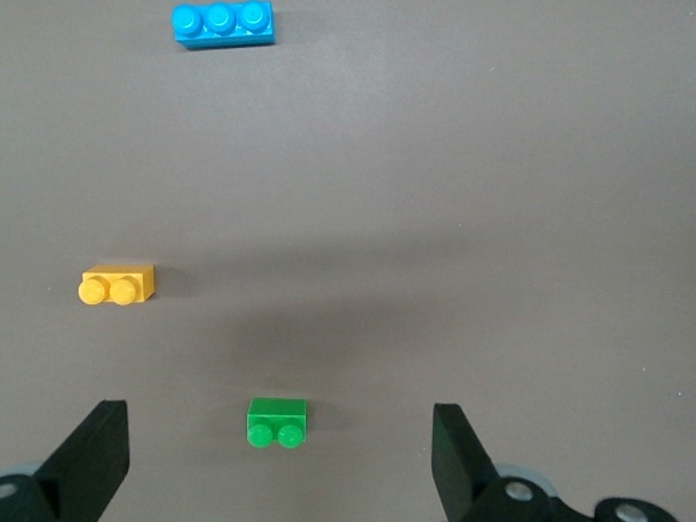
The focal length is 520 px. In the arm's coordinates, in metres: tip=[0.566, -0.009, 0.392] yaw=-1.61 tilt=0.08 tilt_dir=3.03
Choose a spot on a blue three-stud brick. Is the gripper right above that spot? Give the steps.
Blue three-stud brick: pixel (221, 23)
Spot straight below the gripper: (308, 215)
Error right in the image ~ -0.077 m
Error up in the image ~ 0.192 m
Image right, in the arm's axes = (cos(yaw), sin(yaw)) = (cos(-1.61), sin(-1.61)) = (-0.039, -0.999)
Image up, in the arm's axes = (-sin(yaw), cos(yaw)) = (0.999, -0.039)
Move = error right * image right + error up * image up = -0.077 * (-0.039, -0.999) + 0.192 * (0.999, -0.039) = (0.195, 0.069) m
New position = tip + move = (0.566, -0.009) + (0.195, 0.069) = (0.761, 0.060) m
Length of the move = sqrt(0.195**2 + 0.069**2) = 0.207 m
Lined up (within 0.02 m)? 0.207 >= 0.02, so no
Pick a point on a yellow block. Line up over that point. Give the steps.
Yellow block: pixel (119, 283)
Spot straight below the gripper: (308, 215)
Error right in the image ~ -0.191 m
Error up in the image ~ -0.058 m
Image right, in the arm's axes = (cos(yaw), sin(yaw)) = (cos(-1.61), sin(-1.61)) = (-0.039, -0.999)
Image up, in the arm's axes = (-sin(yaw), cos(yaw)) = (0.999, -0.039)
Move = error right * image right + error up * image up = -0.191 * (-0.039, -0.999) + (-0.058) * (0.999, -0.039) = (-0.050, 0.193) m
New position = tip + move = (0.566, -0.009) + (-0.050, 0.193) = (0.516, 0.184) m
Length of the move = sqrt((-0.050)**2 + 0.193**2) = 0.199 m
Lined up already (within 0.02 m)? 0.199 >= 0.02, so no
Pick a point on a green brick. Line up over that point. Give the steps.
Green brick: pixel (274, 419)
Spot straight below the gripper: (308, 215)
Error right in the image ~ -0.041 m
Error up in the image ~ -0.215 m
Image right, in the arm's axes = (cos(yaw), sin(yaw)) = (cos(-1.61), sin(-1.61)) = (-0.039, -0.999)
Image up, in the arm's axes = (-sin(yaw), cos(yaw)) = (0.999, -0.039)
Move = error right * image right + error up * image up = -0.041 * (-0.039, -0.999) + (-0.215) * (0.999, -0.039) = (-0.213, 0.049) m
New position = tip + move = (0.566, -0.009) + (-0.213, 0.049) = (0.353, 0.040) m
Length of the move = sqrt((-0.213)**2 + 0.049**2) = 0.219 m
Lined up already (within 0.02 m)? 0.219 >= 0.02, so no
